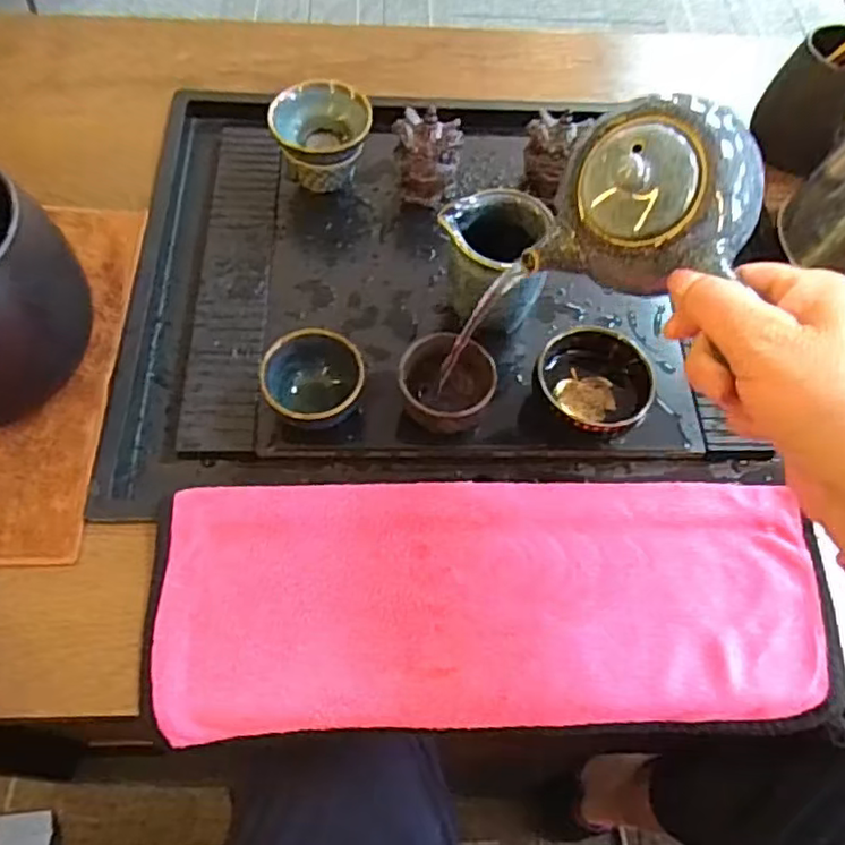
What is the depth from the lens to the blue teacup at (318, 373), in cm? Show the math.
Edges: (258, 379), (365, 379)
Physical size across the line of sight ≈ 6.9 cm
Size in pixels = 365 − 258 = 107 px
Focal length ≈ 720 px
Distance = focal length × physical size / size in pixels = 720 × 6.9 / 107 = 46.4 cm
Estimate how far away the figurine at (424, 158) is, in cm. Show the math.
Edges: (429, 106), (429, 209)
Physical size across the line of sight ≈ 7.8 cm
Size in pixels = 209 − 106 = 103 px
Distance = focal length × physical size / size in pixels = 720 × 7.8 / 103 = 54.5 cm
